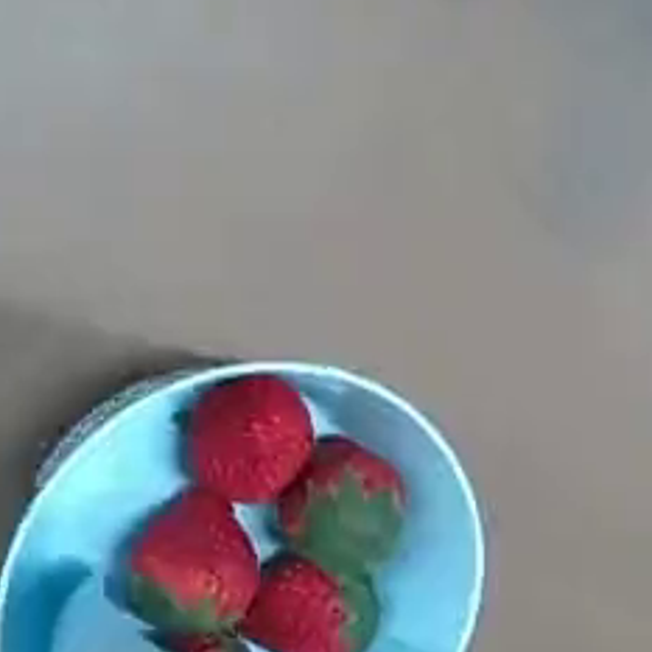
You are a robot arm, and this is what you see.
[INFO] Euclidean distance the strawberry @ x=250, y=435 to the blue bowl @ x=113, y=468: 38 mm
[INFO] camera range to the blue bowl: 264 mm
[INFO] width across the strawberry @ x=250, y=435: 29 mm
